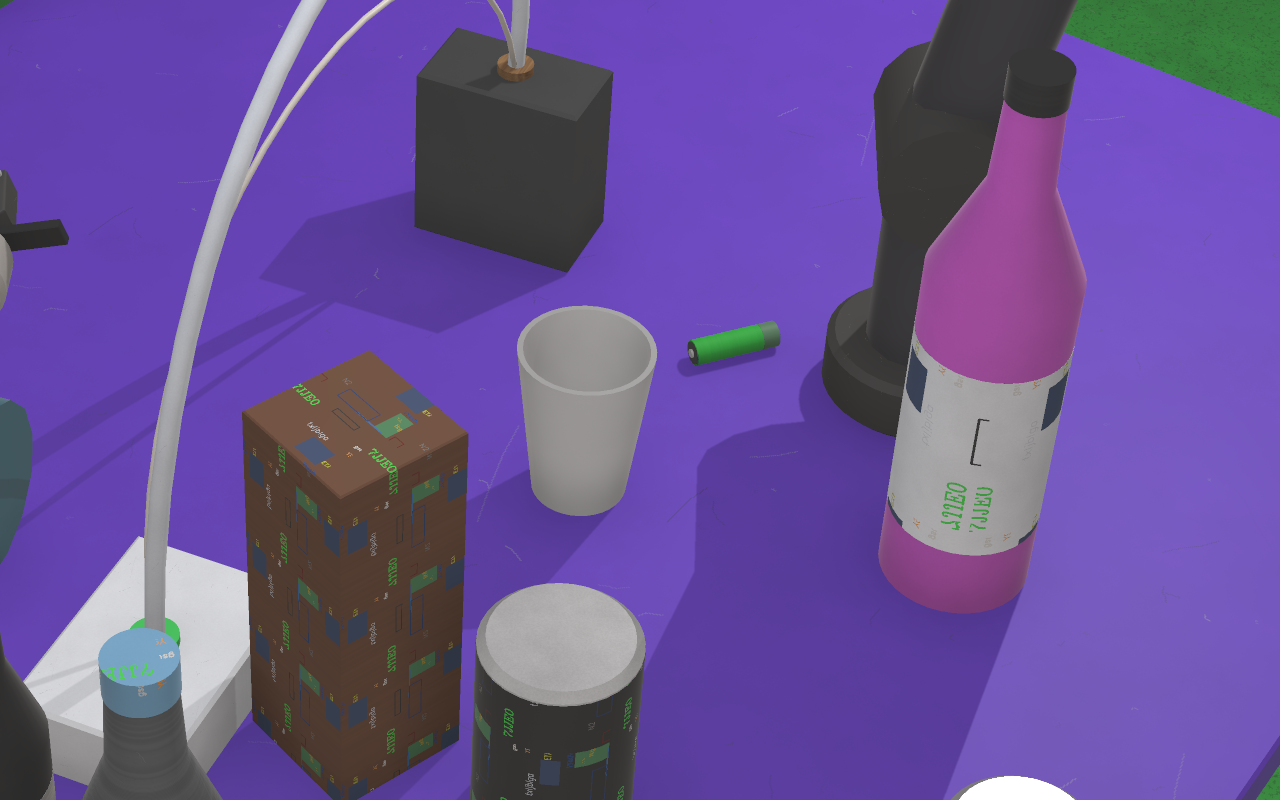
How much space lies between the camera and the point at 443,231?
5.462 ft

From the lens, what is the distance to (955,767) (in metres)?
1.385

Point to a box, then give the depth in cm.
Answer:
(355, 574), 125.2 cm

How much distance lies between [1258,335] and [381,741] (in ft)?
1.936

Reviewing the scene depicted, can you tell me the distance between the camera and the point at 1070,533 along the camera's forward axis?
1513mm

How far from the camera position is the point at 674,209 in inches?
67.00

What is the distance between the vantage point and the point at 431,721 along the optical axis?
1.353 metres

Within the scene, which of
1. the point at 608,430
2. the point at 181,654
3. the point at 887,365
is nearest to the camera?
the point at 181,654

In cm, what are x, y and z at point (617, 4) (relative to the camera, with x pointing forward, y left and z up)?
(186.1, 1.4, 25.0)

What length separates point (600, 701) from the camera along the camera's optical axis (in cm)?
126.0

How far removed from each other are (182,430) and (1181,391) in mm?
538

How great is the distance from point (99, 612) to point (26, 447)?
0.108 m

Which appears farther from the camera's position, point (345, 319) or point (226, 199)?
point (345, 319)

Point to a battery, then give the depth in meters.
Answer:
[733,343], 1.594 meters

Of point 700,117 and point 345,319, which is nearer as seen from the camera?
point 345,319

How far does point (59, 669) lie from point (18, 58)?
55.5 cm

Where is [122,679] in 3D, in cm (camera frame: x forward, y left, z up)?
(108.0, 19.0, -10.2)

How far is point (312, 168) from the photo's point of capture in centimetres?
171.0

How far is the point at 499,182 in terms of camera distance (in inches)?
64.06
